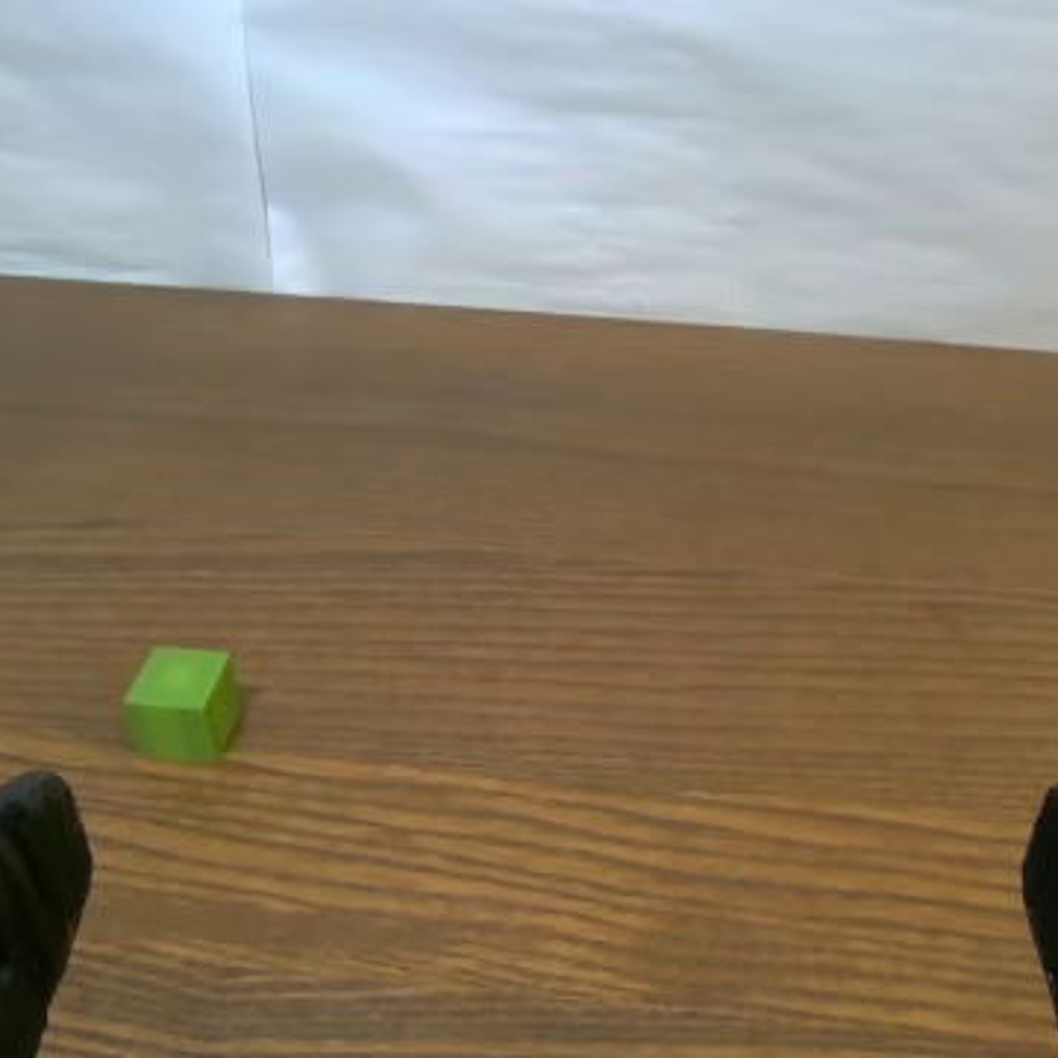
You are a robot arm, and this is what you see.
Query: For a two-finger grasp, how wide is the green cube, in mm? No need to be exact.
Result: 37 millimeters
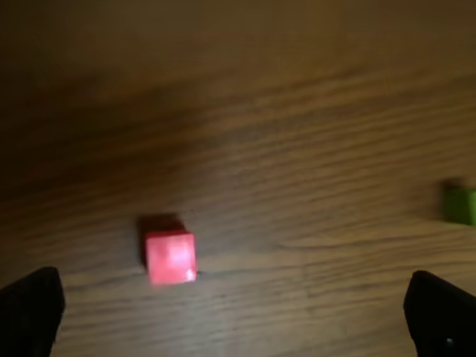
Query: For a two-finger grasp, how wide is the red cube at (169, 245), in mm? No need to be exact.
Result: 27 millimeters
